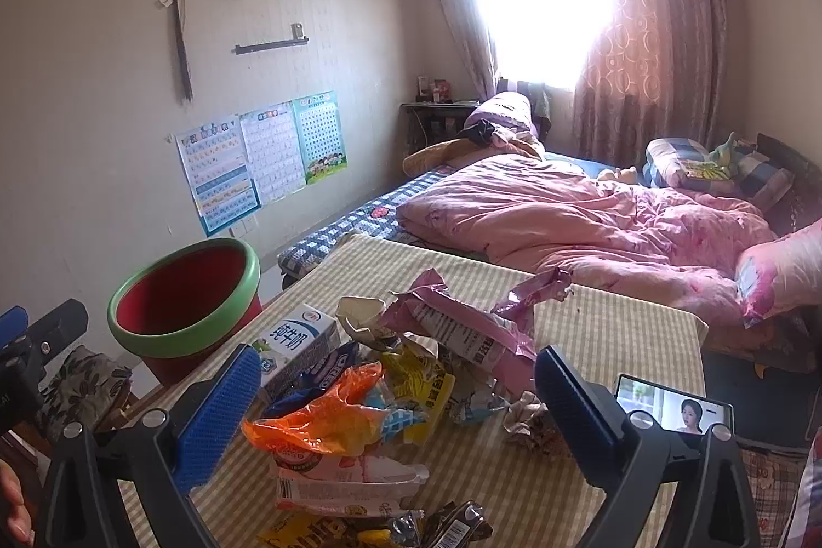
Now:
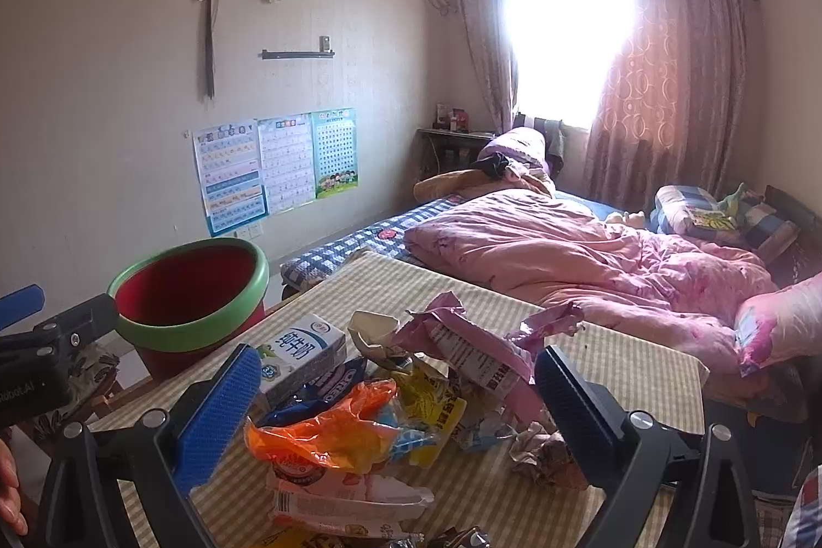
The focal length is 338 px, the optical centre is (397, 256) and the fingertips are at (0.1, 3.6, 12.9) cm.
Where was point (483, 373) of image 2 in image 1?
[468, 347]
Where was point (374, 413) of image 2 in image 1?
[362, 397]
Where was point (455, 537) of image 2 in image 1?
[450, 512]
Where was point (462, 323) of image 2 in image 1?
[443, 300]
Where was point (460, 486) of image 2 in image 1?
[458, 460]
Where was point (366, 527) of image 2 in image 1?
[365, 507]
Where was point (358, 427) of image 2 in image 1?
[346, 412]
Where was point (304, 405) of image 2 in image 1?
[301, 394]
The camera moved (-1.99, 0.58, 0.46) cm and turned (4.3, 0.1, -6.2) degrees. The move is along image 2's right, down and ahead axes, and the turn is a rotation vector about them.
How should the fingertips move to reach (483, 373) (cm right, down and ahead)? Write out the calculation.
Match in image 1: (468, 347)
Lens distortion: too large to triangulate
Estimated depth ≈ 24.9 cm
Right of the camera ≈ 6.7 cm
Down from the camera ≈ 9.2 cm
Offset = (right, down, depth) − fingertips = (6.7, 9.2, 24.9) − (0.1, 3.6, 12.9) = (6.6, 5.6, 12.0) cm
Would the fingertips close on that exact spot? no
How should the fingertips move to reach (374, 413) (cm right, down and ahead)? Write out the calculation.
Match in image 1: (362, 397)
Lens distortion: small
Without the rotation = (362, 397) rotated by (-4.3, -0.1, 6.2) degrees = (343, 423)
Parallax in x = 343 − 374 = -31 px
Pixels from centre = 343 − 397 = -54 px
Depth = (focal length × move right − pixels from centre × move ahead) / parallax = (338 × (-1.99) − (-54) × 0.46) / (-31) = (-672.62 − (-24.84)) / (-31) = -647.78 / (-31) = 20.9 cm
Right of the camera ≈ -1.5 cm
Down from the camera ≈ 10.5 cm
Offset = (right, down, depth) − fingertips = (-1.5, 10.5, 20.9) − (0.1, 3.6, 12.9) = (-1.6, 6.9, 8.0) cm
Would the fingertips close on that exact spot? no
